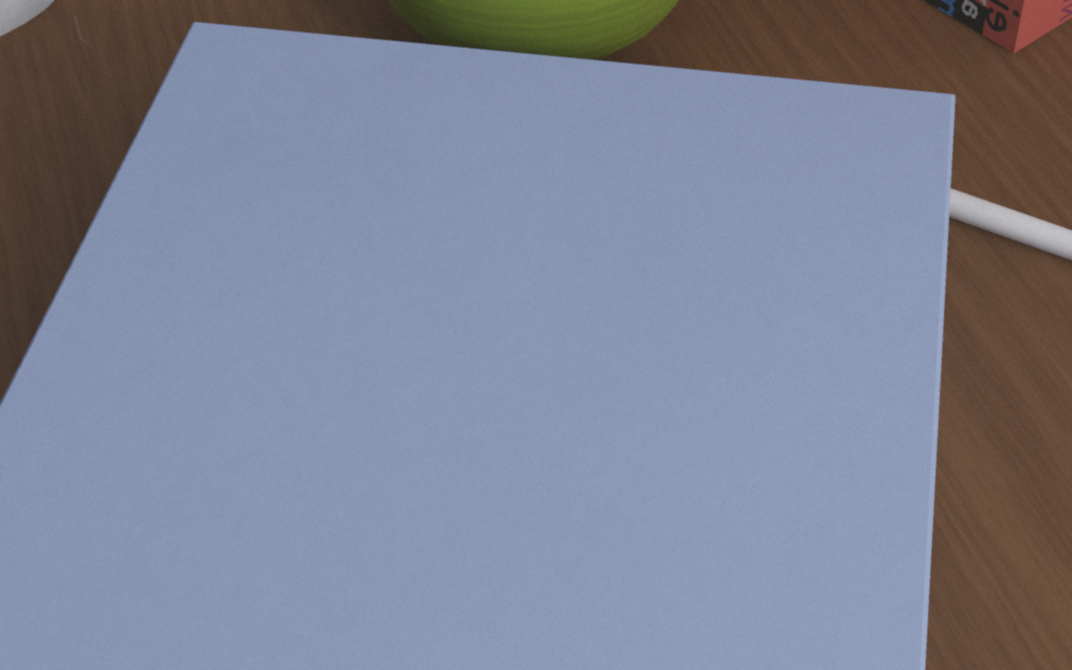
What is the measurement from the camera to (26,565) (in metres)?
0.279

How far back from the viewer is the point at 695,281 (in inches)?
12.46

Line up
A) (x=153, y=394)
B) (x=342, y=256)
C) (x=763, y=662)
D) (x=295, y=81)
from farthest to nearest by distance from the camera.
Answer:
(x=295, y=81)
(x=342, y=256)
(x=153, y=394)
(x=763, y=662)

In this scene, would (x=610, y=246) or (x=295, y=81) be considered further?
(x=295, y=81)

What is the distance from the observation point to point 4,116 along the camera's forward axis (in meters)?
0.421

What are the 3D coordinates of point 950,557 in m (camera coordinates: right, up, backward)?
(0.072, -0.039, -0.332)

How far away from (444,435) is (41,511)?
0.201 ft

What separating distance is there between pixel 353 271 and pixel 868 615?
0.345ft

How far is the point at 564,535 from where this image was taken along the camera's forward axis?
0.920 ft

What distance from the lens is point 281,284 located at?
31.9cm

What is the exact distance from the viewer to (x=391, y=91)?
0.353m

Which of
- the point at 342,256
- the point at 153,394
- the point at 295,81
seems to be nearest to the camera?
the point at 153,394

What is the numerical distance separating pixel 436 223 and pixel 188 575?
0.267 feet

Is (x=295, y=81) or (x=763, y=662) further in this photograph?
(x=295, y=81)

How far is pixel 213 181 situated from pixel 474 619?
4.18 inches

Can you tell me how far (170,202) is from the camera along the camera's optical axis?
1.094 feet

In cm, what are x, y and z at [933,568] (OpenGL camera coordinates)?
(6.9, -4.0, -33.0)

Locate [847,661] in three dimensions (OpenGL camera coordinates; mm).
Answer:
(43, -45, -264)

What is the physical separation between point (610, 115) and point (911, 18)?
121mm

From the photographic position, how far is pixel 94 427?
297 millimetres

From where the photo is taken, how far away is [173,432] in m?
0.296

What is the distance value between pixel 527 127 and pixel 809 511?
0.323 ft

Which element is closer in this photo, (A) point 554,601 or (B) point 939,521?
(A) point 554,601
